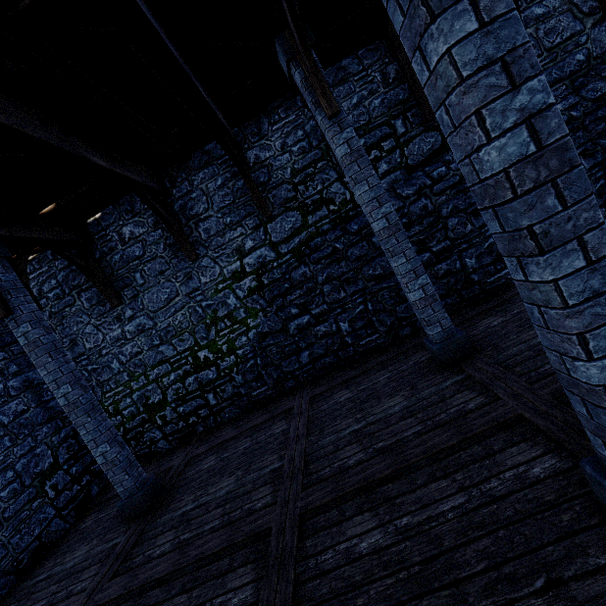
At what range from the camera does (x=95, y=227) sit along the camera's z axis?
7.61 metres

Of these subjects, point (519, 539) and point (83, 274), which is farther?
point (83, 274)

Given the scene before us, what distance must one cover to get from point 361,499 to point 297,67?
5.65 metres

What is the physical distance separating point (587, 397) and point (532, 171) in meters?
1.28

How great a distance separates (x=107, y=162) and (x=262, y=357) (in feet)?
16.4

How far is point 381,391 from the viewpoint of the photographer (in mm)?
5270

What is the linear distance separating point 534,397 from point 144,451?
8876mm

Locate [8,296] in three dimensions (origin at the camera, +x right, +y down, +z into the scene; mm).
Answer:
(-4928, -104, 5252)

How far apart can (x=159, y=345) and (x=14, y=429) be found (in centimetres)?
332

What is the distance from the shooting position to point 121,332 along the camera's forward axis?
313 inches

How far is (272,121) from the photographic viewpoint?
7.05 metres

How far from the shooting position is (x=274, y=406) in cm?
725

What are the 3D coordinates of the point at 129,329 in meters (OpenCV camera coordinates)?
(-4.37, 0.68, 7.92)

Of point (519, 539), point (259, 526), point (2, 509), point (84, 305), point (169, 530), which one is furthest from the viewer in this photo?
point (84, 305)

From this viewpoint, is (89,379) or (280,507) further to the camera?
(89,379)

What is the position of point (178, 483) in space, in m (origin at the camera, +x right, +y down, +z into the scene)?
(-2.39, 3.48, 6.03)

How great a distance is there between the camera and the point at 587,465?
2.08 m

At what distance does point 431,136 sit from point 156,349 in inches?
323

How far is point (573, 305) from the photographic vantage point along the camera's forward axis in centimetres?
157

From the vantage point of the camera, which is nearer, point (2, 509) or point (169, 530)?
point (169, 530)

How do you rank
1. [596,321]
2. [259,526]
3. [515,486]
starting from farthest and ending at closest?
[259,526] > [515,486] > [596,321]

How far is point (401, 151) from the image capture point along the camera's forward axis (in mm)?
6989

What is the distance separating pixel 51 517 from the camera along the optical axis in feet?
21.9
